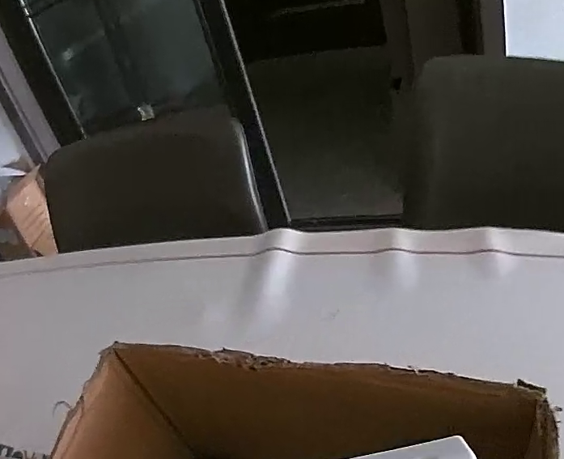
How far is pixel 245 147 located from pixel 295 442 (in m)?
0.394

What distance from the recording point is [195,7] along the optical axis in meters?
1.319

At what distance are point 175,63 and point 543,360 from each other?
1.393 meters

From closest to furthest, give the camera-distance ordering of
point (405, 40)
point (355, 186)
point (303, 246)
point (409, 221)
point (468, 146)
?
point (303, 246), point (468, 146), point (409, 221), point (405, 40), point (355, 186)

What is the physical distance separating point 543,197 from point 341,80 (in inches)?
91.86

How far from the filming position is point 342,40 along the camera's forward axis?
3.029 metres

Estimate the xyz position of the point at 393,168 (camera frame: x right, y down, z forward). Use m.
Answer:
(0.424, -0.246, 1.905)

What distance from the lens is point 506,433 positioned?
194 millimetres

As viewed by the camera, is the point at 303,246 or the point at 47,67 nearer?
the point at 303,246

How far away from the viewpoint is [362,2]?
9.349ft

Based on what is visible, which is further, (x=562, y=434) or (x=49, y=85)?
(x=49, y=85)

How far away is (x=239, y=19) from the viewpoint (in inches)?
120.82

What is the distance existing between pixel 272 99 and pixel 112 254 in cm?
227.2

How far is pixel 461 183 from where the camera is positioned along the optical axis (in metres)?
0.623

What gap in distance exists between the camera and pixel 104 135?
67.2 cm

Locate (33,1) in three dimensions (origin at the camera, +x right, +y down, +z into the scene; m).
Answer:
(-0.809, -0.806, 1.388)

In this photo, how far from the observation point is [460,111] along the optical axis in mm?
597

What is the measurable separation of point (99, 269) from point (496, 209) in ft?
1.688

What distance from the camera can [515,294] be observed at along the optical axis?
0.408 metres

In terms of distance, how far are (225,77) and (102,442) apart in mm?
1328

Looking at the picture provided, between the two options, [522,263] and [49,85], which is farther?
[49,85]

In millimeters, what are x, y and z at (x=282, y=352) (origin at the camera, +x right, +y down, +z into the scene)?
(0, 106, 423)

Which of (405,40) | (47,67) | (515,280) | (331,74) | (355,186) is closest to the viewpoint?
(515,280)
